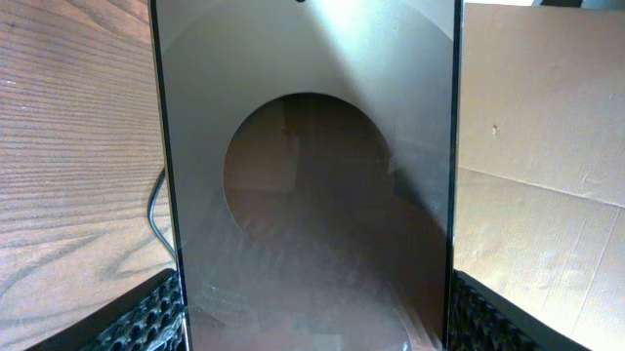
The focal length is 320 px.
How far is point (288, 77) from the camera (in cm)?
7.9
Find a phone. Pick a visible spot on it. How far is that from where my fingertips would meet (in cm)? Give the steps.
Where the fingertips would meet: pixel (311, 287), depth ≈ 9.5 cm
Phone: pixel (309, 83), depth ≈ 7.9 cm
Ahead = object depth − fingertip depth = 7.9 − 9.5 = -1.6 cm
Right of the fingertips ≈ 0.0 cm
Down from the fingertips ≈ -5.7 cm
Total distance = √(ahead² + right² + down²) = √((-1.6)² + 0.0² + (-5.7)²) = 5.9 cm
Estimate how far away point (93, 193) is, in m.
0.279
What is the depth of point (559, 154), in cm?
72.4
